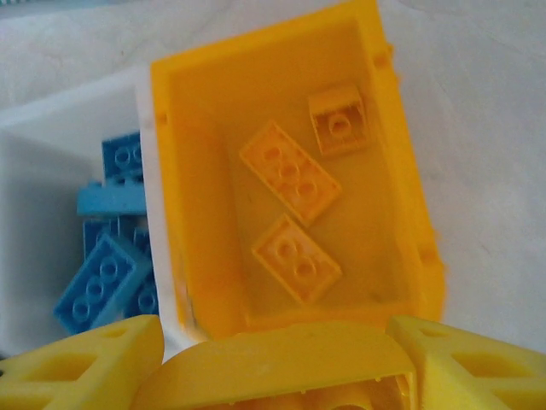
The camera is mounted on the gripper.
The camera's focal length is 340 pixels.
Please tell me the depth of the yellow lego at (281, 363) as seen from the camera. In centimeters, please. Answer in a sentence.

The camera sees the yellow lego at (281, 363) at a depth of 7.2 cm.

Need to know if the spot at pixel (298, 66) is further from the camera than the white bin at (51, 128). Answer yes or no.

no

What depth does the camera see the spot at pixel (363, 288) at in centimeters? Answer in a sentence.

From the lens, the spot at pixel (363, 288) is about 21.1 cm away.

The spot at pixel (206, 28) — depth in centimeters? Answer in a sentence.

The spot at pixel (206, 28) is at a depth of 26.6 cm.

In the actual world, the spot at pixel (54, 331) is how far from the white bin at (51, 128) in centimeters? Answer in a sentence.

The vector from the spot at pixel (54, 331) to the white bin at (51, 128) has a length of 13.2 cm.

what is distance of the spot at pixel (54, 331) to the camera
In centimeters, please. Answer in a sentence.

From the viewpoint of this photo, the spot at pixel (54, 331) is 21.6 cm away.

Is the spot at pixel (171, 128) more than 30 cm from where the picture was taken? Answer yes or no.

no

